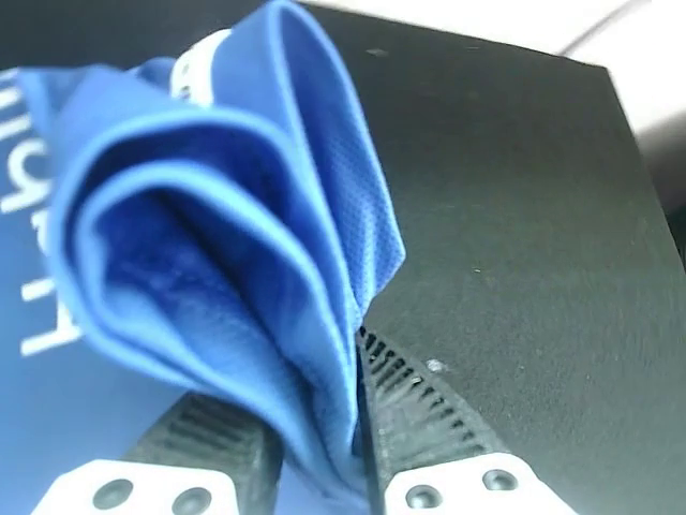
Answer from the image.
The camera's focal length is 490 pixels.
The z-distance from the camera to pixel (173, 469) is 0.077m.
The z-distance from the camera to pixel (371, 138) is 0.258m.
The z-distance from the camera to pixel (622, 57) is 0.372m.
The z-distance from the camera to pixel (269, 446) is 0.091m.
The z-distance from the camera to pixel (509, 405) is 0.237m.
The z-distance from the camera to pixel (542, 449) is 0.236m.
